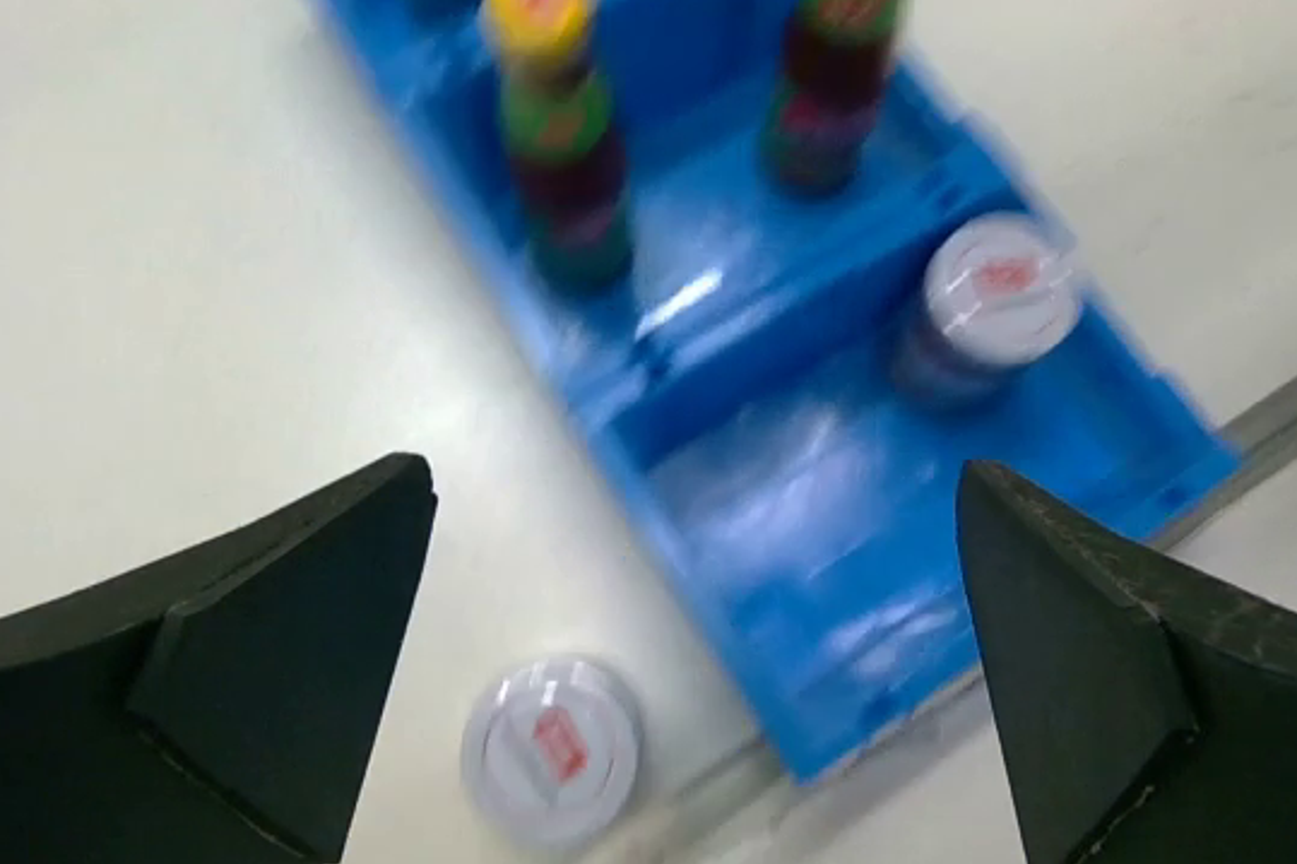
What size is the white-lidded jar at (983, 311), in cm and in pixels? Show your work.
Actual size ≈ 9.5 cm
Edge pixels: (904, 391), (1052, 243)
Size in the image = √((1052 - 904)² + (391 - 243)²) = 209 px
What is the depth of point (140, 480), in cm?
42.9
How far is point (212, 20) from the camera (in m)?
0.499
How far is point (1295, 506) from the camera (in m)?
0.458
